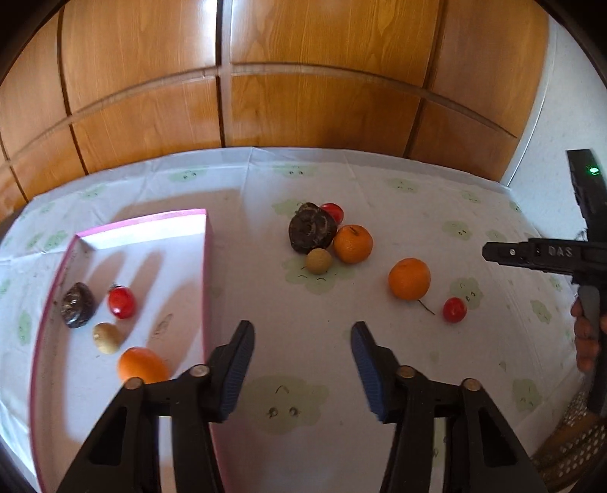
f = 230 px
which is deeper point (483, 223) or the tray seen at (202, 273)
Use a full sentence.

In terms of distance to the camera, between point (483, 223) and the tray seen at (202, 273) the larger belongs to point (483, 223).

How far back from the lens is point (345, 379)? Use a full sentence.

Relative to the camera, point (345, 379) sits at a depth of 16.1cm.

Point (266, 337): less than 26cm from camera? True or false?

true

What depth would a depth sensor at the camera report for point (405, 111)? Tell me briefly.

Point (405, 111) has a depth from the camera of 36.6cm.

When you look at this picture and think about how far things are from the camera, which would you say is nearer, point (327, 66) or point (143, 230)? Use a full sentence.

Between point (327, 66) and point (143, 230), the one that comes first in depth is point (143, 230).

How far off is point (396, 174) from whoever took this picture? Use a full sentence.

As far as I can tell, point (396, 174) is 37.7cm from the camera.

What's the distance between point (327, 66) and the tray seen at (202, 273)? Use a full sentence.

In the real scene, point (327, 66) and the tray seen at (202, 273) are separated by 39.4cm, point to point.

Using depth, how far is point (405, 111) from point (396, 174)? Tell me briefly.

The distance separating point (405, 111) and point (396, 174) is roughly 15.5cm.

